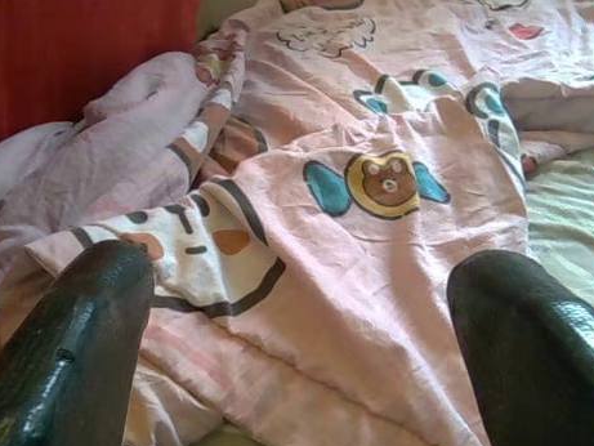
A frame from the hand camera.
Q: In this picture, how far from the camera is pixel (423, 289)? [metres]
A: Approximately 0.401 m.
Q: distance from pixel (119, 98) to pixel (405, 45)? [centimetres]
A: Approximately 46.1 cm.
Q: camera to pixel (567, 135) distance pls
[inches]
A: Approximately 24.8 in.
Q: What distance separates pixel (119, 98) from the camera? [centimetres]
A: Approximately 50.8 cm.
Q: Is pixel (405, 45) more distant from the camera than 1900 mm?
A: No.
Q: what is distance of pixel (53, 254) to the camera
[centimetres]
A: Approximately 31.8 cm.
